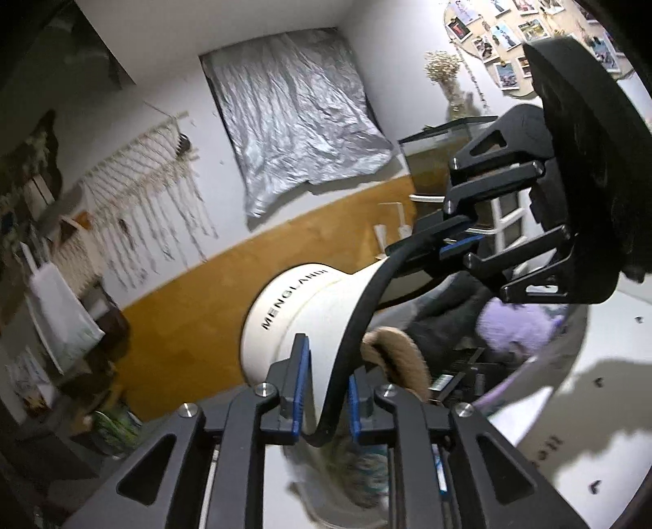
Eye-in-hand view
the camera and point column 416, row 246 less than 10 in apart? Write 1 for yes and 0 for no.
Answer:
1
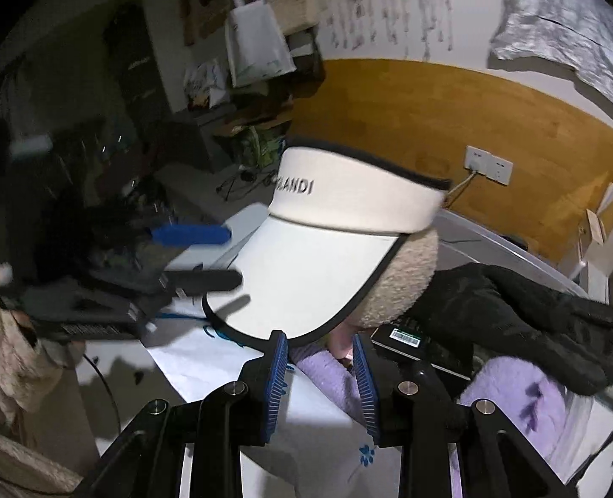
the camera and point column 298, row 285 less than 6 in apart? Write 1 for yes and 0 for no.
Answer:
0
